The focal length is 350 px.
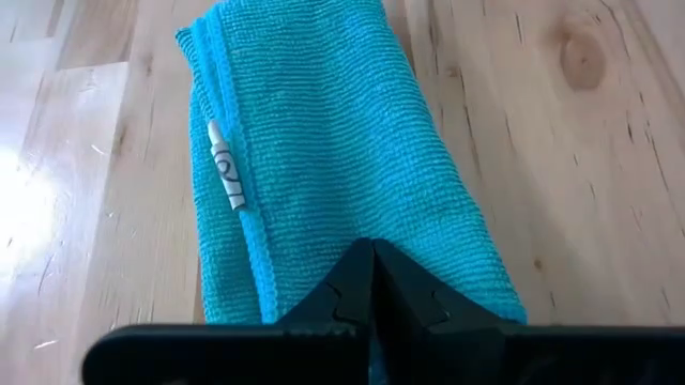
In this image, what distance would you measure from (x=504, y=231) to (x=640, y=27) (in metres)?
0.106

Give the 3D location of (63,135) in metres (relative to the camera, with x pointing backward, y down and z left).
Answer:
(-0.154, -0.027, 0.126)

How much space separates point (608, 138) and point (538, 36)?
0.051m

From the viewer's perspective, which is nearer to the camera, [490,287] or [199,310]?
[490,287]

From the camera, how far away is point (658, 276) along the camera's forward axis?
0.110 metres

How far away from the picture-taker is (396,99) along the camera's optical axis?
0.115 m

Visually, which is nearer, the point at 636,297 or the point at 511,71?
the point at 636,297

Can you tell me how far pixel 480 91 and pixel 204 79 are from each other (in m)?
0.105

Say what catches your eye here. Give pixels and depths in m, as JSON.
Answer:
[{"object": "little white tag", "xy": [226, 176], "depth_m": 0.108}]

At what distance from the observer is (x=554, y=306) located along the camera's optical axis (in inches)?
4.37

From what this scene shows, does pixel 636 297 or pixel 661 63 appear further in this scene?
pixel 661 63

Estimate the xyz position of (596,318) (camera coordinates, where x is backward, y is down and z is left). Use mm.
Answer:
(-109, 39, -80)

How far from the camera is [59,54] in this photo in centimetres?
17.0

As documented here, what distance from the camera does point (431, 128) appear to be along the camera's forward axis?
0.111 metres

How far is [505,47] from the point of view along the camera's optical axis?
0.471 feet

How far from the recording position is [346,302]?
65 millimetres

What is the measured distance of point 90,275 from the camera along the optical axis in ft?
0.429

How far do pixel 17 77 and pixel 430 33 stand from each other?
19.9cm
